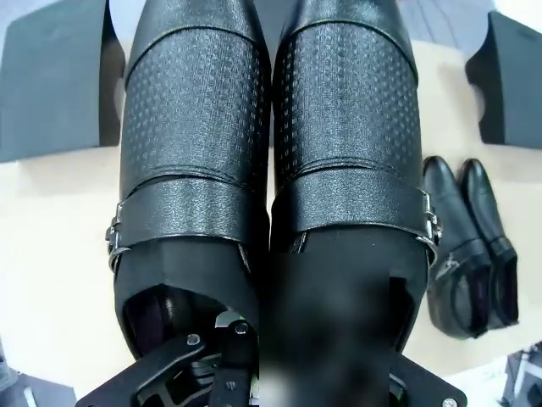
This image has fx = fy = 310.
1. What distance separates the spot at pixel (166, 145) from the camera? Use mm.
111
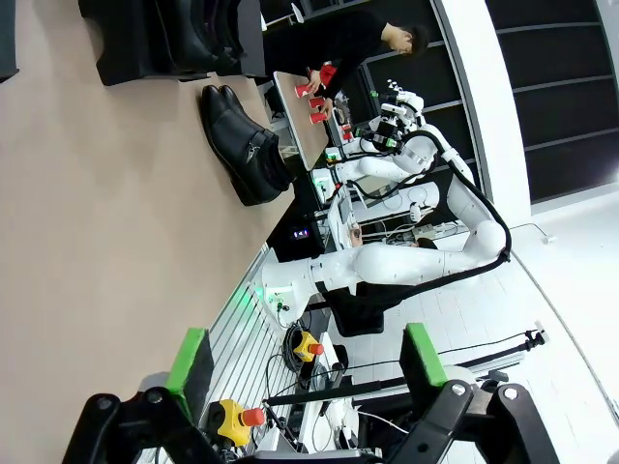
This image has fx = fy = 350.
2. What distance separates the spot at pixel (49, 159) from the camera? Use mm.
287
